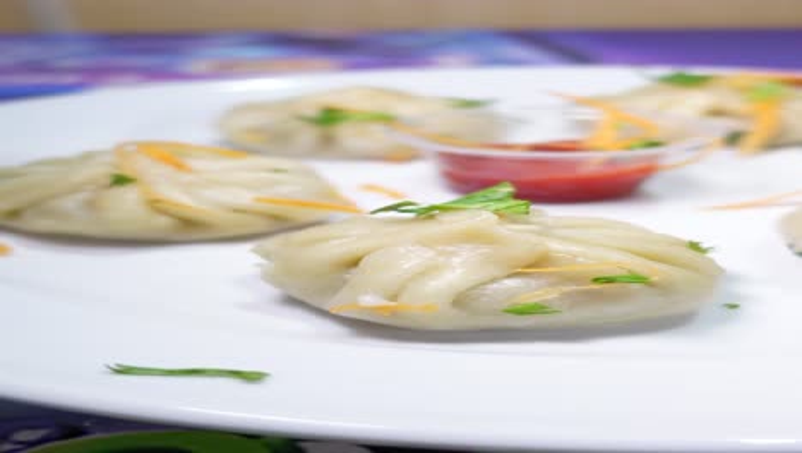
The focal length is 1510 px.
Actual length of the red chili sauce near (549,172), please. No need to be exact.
4 centimeters

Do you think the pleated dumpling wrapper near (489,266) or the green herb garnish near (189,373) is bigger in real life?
The pleated dumpling wrapper

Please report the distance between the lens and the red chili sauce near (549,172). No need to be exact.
29 centimeters

